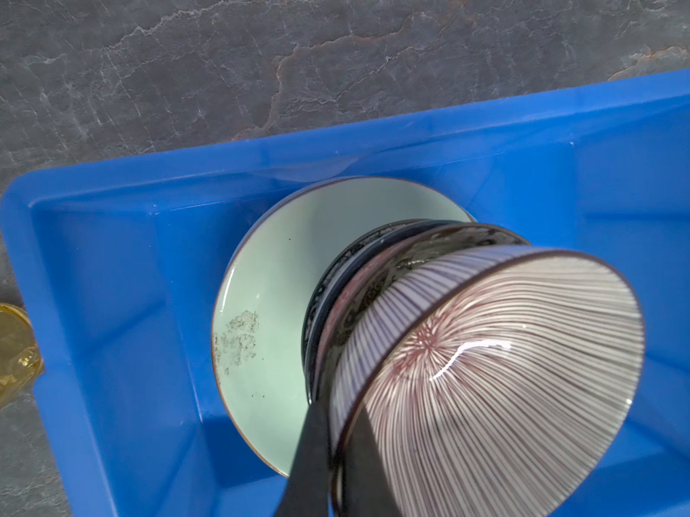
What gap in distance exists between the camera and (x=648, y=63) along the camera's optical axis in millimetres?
256

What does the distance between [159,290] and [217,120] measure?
12.0cm

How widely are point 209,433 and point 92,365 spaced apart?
129 mm

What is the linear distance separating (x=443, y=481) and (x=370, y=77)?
234 mm

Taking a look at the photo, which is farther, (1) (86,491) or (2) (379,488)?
(1) (86,491)

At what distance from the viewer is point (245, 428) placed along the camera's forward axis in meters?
0.186

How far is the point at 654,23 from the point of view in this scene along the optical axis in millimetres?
252

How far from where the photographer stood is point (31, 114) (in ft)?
0.606

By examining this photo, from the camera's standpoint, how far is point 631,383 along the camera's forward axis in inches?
4.56

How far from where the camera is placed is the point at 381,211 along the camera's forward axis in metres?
0.185

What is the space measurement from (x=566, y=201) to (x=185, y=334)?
1.061 feet

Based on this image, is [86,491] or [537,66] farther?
[537,66]

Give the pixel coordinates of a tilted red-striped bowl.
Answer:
(493, 366)

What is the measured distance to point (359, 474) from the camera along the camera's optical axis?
0.065 m

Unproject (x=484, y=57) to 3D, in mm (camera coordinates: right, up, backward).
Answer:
(108, 147, -231)

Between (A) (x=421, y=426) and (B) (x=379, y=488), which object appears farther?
(A) (x=421, y=426)

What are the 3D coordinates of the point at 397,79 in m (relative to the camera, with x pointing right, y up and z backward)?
(0.040, 0.128, -0.222)

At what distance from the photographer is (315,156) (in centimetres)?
12.6

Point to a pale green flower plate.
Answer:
(283, 277)
